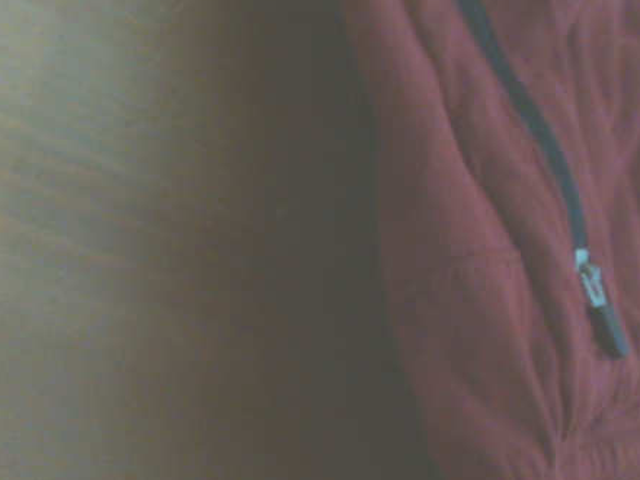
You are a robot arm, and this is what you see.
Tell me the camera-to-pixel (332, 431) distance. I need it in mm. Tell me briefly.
About 198 millimetres.
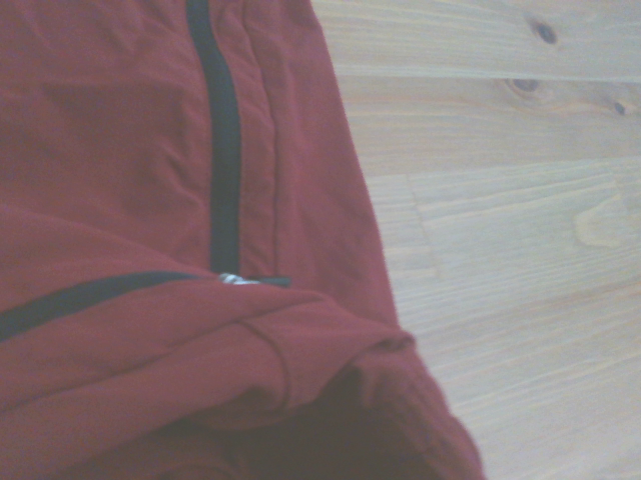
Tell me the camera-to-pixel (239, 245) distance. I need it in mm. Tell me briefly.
About 208 millimetres.
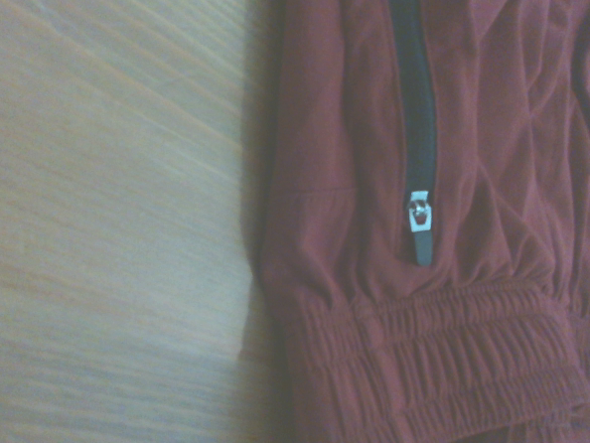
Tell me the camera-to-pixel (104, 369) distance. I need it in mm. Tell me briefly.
About 132 millimetres.
